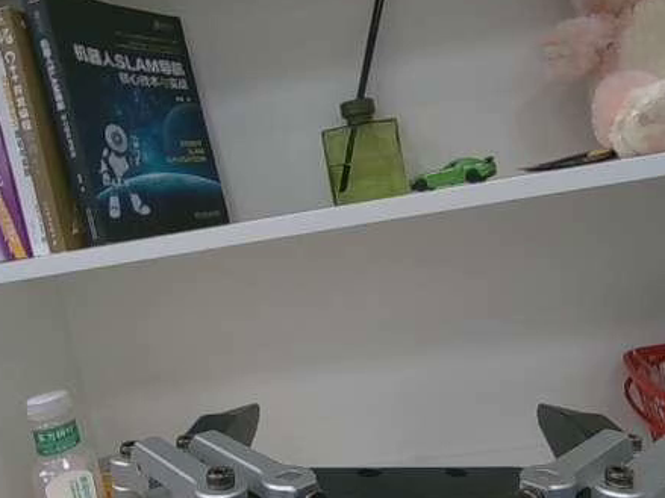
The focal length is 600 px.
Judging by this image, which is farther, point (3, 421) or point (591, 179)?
point (3, 421)

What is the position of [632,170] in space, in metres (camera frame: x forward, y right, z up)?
(0.465, 0.240, 0.063)

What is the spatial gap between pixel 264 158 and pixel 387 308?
9.59 inches

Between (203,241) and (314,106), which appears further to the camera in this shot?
(314,106)

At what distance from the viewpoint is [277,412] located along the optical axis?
0.80 metres

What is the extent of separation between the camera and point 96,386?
83.9 centimetres

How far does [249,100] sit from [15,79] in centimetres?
25.8

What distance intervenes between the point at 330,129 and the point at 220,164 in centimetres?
15.5

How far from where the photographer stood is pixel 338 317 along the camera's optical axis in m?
0.77

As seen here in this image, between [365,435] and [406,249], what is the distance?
25.4 cm

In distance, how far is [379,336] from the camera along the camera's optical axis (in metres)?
0.76

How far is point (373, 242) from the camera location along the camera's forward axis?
0.75 metres

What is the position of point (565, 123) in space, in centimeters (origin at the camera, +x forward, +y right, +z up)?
(69.6, 27.6, 14.9)

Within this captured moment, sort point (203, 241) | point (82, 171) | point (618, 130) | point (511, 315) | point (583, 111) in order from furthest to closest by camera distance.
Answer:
point (511, 315)
point (583, 111)
point (82, 171)
point (618, 130)
point (203, 241)

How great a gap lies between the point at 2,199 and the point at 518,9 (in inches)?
23.74

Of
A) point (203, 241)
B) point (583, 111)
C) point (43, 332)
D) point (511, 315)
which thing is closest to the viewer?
point (203, 241)

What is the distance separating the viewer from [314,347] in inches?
30.65

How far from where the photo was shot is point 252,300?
30.96 inches

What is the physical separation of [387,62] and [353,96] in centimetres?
5.6

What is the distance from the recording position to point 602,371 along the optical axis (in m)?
0.72

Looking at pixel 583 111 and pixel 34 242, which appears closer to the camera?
pixel 34 242

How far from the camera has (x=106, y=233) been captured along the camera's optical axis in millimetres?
604

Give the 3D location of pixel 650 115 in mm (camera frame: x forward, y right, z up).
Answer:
(488, 266, 112)
